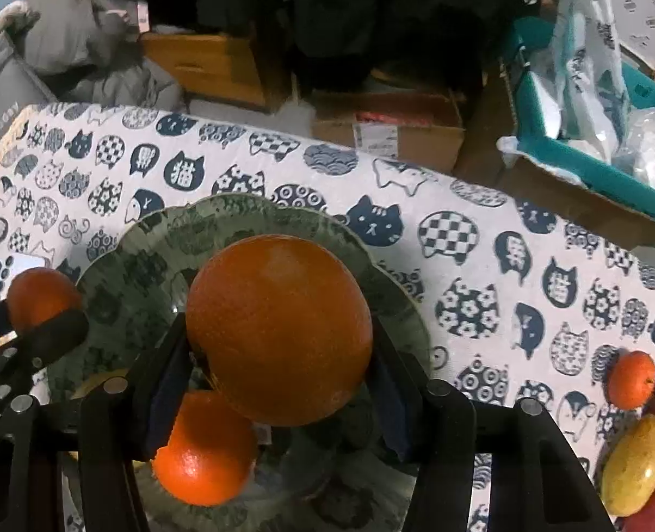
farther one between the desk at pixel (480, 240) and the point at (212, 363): The desk at pixel (480, 240)
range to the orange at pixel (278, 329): 81 millimetres
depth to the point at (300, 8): 318 millimetres
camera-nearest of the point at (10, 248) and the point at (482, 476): The point at (482, 476)
